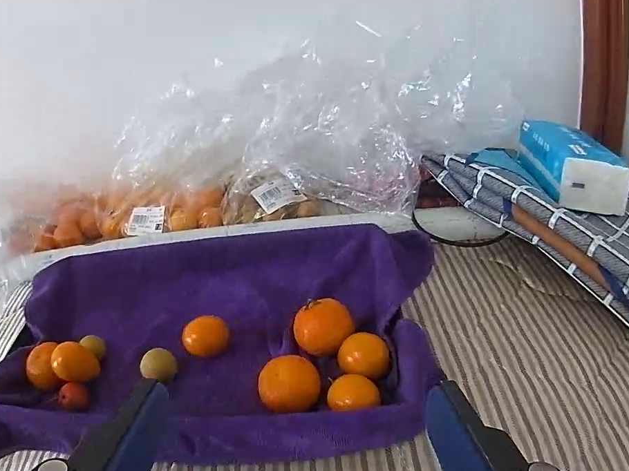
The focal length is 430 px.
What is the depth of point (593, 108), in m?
0.487
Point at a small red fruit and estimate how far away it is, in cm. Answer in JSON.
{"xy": [72, 396], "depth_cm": 28.3}
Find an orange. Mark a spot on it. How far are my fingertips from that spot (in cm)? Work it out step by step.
Where the fingertips would meet: at (301, 391), depth: about 12.9 cm
Orange: at (204, 335), depth: about 31.7 cm
Ahead = object depth - fingertip depth = 31.7 - 12.9 = 18.8 cm
Right of the fingertips: about -7.2 cm
Down from the fingertips: about 1.0 cm
Distance = sqrt(ahead^2 + right^2 + down^2) = sqrt(18.8^2 + (-7.2)^2 + 1.0^2) = 20.2 cm
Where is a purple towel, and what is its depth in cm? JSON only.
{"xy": [220, 282], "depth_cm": 39.1}
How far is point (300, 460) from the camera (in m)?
0.248
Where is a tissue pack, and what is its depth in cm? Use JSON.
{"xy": [572, 164], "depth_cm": 34.4}
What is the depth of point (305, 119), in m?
0.455
